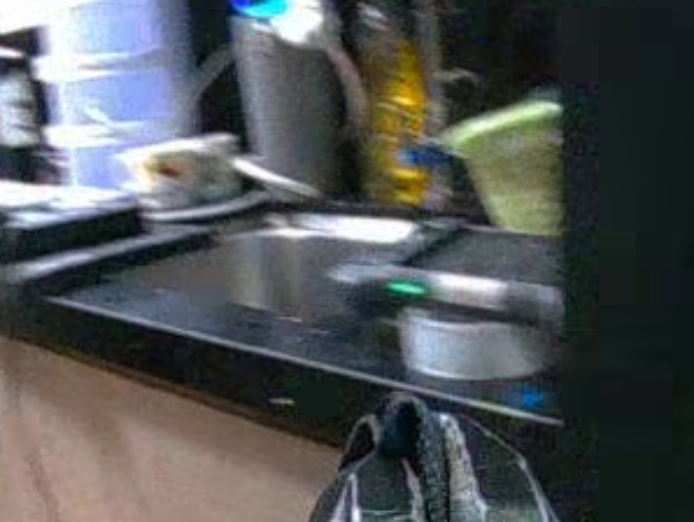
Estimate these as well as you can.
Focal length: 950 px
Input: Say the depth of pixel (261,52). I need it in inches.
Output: ~48.3 in
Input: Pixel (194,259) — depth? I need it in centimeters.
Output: ~88.2 cm
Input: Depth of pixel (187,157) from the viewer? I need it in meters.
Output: ~1.213 m
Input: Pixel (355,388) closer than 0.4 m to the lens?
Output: no
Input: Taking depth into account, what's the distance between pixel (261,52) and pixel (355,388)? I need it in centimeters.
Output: ~76.8 cm
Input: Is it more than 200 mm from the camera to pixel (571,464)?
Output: yes
